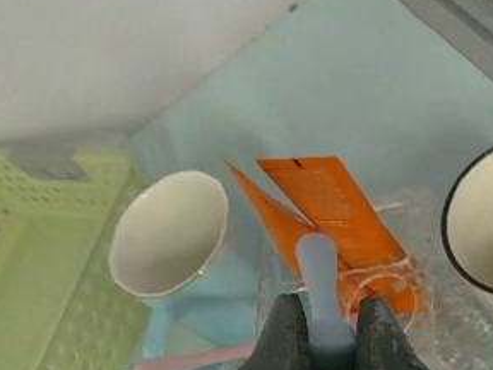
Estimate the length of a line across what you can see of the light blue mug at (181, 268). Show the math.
Actual span ~ 9.6 cm
Opposite edges: (163, 178), (195, 333)
Span in pixels = sqrt((195 - 163)**2 + (333 - 178)**2) = 158 px
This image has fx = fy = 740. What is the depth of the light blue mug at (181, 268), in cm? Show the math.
Distance = focal length * actual span / span in pixels = 740 * 9.6 / 158 = 45.0 cm
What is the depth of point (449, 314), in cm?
43.5
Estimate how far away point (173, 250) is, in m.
0.45
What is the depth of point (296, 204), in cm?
37.0
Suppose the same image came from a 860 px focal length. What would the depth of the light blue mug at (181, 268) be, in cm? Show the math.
Distance = focal length * actual span / span in pixels = 860 * 9.6 / 158 = 52.3 cm
